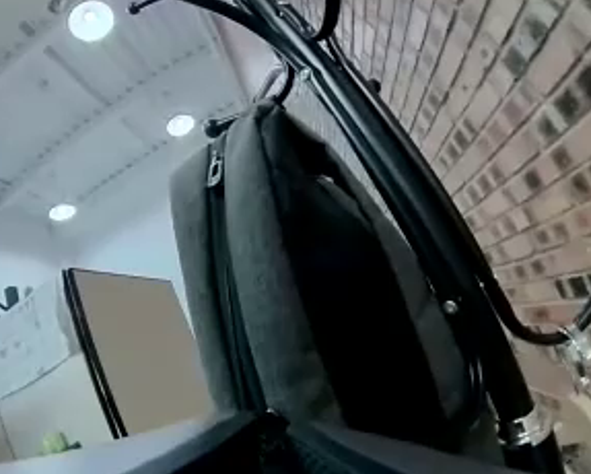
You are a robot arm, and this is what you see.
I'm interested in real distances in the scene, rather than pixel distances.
[request] For the log: distance between pixel (52, 60) and pixel (46, 128)? Reply in plain English.
[reply] Around 1.07m.
[request] What is the range offset of pixel (128, 341) behind the black coat stand at (324, 71)? Reply in plain English.
[reply] About 1.05m further away.
